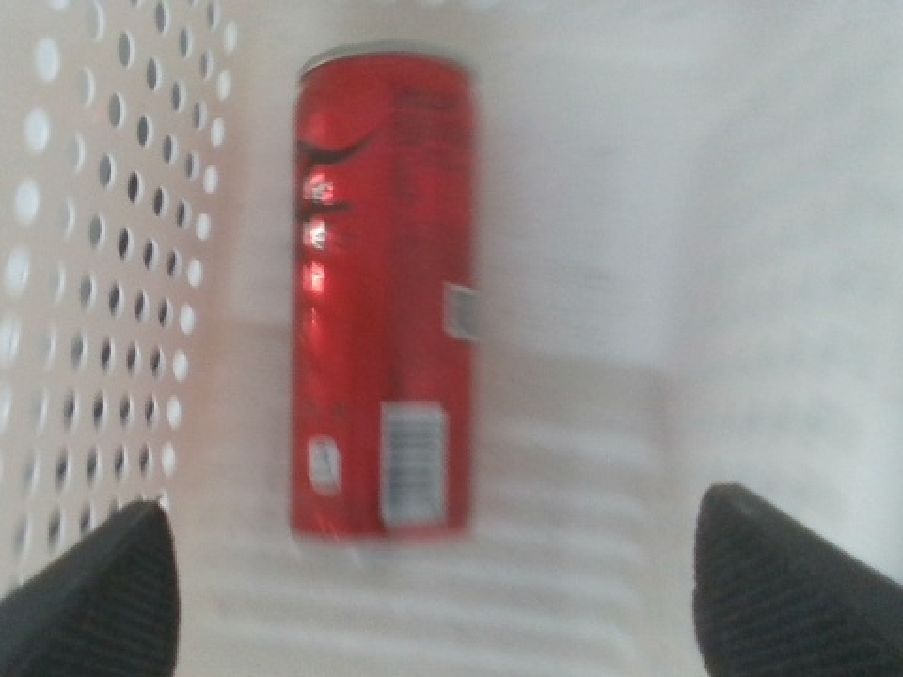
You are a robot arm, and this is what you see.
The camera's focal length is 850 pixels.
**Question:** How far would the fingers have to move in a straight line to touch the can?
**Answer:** 12.4 cm

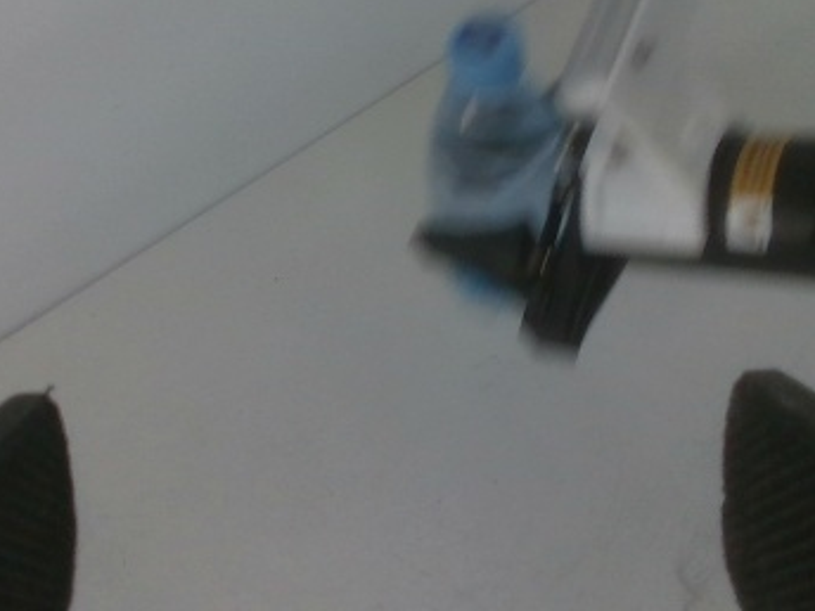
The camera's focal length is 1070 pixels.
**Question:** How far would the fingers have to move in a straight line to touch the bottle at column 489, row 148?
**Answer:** 30.3 cm

